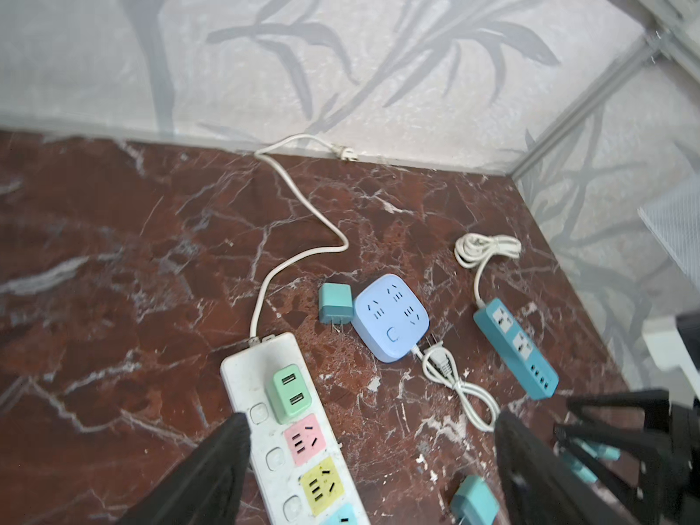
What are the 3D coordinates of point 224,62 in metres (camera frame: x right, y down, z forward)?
(-0.165, -0.250, 0.407)

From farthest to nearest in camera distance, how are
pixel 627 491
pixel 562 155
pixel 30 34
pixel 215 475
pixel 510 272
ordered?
pixel 562 155 → pixel 510 272 → pixel 30 34 → pixel 627 491 → pixel 215 475

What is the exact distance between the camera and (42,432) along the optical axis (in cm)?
27.0

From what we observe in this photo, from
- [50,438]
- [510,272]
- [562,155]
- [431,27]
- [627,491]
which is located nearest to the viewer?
[627,491]

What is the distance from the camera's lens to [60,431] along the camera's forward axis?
0.900ft

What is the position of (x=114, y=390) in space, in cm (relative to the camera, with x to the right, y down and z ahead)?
(-22.0, 11.3, 29.8)

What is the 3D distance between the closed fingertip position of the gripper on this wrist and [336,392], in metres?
0.289

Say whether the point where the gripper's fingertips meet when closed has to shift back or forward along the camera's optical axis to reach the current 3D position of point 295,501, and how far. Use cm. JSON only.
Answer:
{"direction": "forward", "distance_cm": 18.4}

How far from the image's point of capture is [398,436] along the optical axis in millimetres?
366

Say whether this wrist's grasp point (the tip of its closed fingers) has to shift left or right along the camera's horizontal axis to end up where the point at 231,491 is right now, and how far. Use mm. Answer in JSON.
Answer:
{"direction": "left", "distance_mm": 40}

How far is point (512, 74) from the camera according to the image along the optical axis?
53.8 centimetres

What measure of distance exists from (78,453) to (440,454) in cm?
37.1

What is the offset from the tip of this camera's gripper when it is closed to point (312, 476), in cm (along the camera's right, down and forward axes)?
(-4.2, 14.5, 19.8)

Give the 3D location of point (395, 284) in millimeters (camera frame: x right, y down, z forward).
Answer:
(69, 30, 432)

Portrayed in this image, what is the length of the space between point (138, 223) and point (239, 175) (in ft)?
0.471

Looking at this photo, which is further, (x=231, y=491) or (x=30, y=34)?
(x=30, y=34)

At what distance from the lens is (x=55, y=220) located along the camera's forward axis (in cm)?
34.7

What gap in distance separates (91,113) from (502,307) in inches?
25.91

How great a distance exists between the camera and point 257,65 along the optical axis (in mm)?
420

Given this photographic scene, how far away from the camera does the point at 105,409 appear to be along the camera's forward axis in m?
0.290

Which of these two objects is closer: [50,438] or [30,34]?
[50,438]

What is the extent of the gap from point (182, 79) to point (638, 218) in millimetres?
864

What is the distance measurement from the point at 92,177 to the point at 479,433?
1.936 feet

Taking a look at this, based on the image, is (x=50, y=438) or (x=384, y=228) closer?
(x=50, y=438)

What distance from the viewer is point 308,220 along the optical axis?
1.531 feet

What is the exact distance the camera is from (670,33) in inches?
19.30

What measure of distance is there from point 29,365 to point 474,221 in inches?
26.51
